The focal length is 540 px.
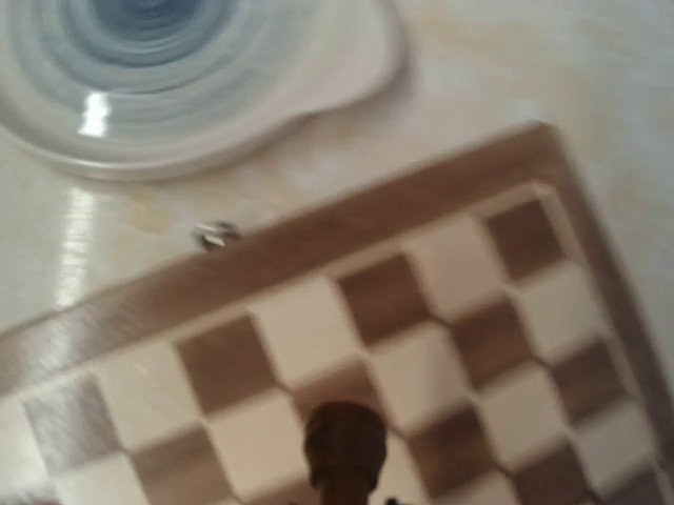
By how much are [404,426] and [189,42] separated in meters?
0.178

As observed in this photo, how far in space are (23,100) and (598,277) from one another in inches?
9.82

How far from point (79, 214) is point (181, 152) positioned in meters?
0.051

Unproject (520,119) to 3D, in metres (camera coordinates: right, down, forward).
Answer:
(0.087, -0.061, 0.235)

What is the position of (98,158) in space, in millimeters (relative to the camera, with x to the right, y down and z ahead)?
(-91, -37, 197)

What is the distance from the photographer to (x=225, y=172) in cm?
21.8

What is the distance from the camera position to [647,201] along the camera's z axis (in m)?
0.235

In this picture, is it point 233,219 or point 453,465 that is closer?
point 453,465

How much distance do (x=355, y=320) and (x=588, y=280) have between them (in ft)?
0.308

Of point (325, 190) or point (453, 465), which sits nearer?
point (453, 465)

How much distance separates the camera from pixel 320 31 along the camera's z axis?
0.221 m

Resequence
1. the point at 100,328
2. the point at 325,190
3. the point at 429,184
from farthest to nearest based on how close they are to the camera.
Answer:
the point at 325,190
the point at 429,184
the point at 100,328

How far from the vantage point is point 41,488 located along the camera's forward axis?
168mm

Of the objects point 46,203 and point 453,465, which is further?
point 46,203

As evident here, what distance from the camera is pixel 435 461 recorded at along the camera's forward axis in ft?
0.598

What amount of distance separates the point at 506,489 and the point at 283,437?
0.275 feet

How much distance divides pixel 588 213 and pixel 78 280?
0.207 metres

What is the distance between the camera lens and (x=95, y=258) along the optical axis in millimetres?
207

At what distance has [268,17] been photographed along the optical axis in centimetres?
22.2

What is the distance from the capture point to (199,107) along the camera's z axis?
21.2 centimetres

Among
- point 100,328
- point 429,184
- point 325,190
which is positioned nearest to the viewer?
point 100,328

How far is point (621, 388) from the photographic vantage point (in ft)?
0.633

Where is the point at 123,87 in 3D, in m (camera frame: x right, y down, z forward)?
(-0.087, -0.069, 0.211)
